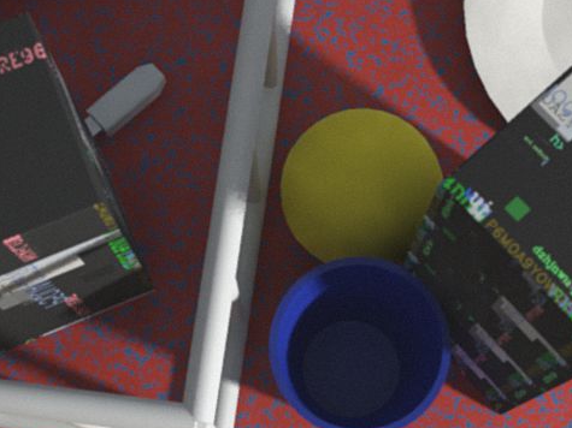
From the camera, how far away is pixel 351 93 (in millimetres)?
586

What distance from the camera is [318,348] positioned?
55.6 centimetres

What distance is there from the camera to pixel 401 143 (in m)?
0.517

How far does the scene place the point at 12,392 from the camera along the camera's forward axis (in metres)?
0.422

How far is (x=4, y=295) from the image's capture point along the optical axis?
1.535 ft

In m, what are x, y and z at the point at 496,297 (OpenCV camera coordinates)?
(0.066, 0.026, 0.414)

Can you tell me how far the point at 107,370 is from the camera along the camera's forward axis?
1.833 ft

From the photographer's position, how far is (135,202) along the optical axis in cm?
57.5

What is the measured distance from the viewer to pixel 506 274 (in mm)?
385

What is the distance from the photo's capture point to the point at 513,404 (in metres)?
0.514
